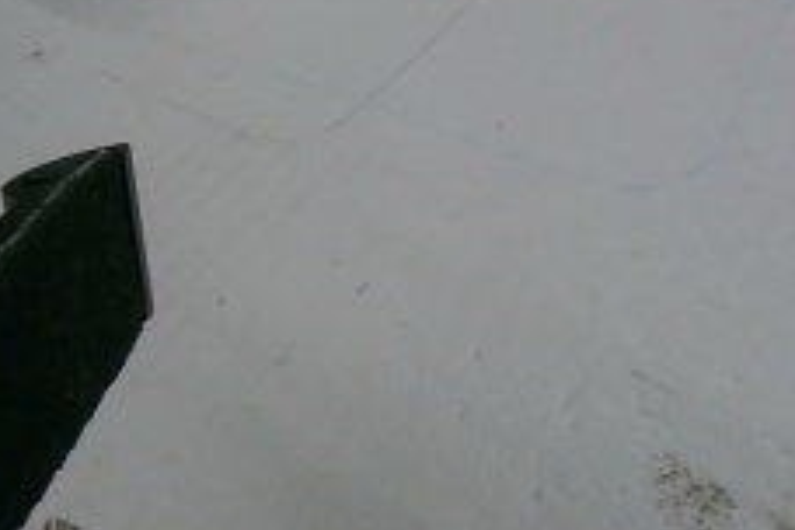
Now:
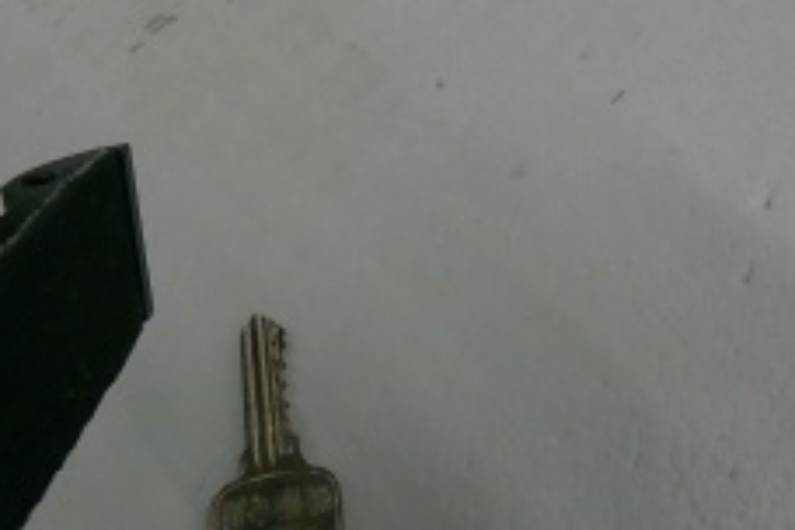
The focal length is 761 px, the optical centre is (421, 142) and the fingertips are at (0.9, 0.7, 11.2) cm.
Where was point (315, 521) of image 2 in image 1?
out of view
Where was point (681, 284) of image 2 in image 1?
[410, 428]
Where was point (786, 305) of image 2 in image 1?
[491, 430]
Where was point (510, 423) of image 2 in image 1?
out of view
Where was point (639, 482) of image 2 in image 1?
out of view
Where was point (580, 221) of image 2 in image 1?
[331, 391]
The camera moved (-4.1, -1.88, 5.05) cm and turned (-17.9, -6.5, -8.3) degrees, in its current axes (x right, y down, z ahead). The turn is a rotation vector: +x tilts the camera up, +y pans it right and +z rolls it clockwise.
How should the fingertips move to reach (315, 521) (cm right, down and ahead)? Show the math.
In image 1: out of view, so can't triangulate
Estimated depth ≈ 13.8 cm
Right of the camera = (x − centre x) × depth / focal length = (315 − 421) × 13.8 / 761 = -1.9 cm
Down from the camera = (y − centre y) × depth / focal length = (521 − 142) × 13.8 / 761 = 6.9 cm
Offset = (right, down, depth) − fingertips = (-1.9, 6.9, 13.8) − (0.9, 0.7, 11.2) = (-2.8, 6.2, 2.6) cm
Would the fingertips close on that exact spot? no
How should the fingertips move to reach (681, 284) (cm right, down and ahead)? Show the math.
In image 1: (410, 428)
Lens distortion: small
Without the rotation = (410, 428) rotated by (17.9, 6.5, 8.3) degrees = (473, 181)
Shift in x = 473 − 681 = -208 px
Pixels from centre = 473 − 421 = 52 px
Depth = (focal length × move right − pixels from centre × move ahead) / shift = (761 × (-4.1) − 52 × 5.05) / (-208) = (-3120.1 − 262.6) / (-208) = -3382.7 / (-208) = 16.3 cm
Right of the camera = (x − centre x) × depth / focal length = (681 − 421) × 16.3 / 761 = 5.6 cm
Down from the camera = (y − centre y) × depth / focal length = (284 − 142) × 16.3 / 761 = 3.0 cm
Offset = (right, down, depth) − fingertips = (5.6, 3.0, 16.3) − (0.9, 0.7, 11.2) = (4.7, 2.3, 5.1) cm
Would the fingertips close on that exact spot? no
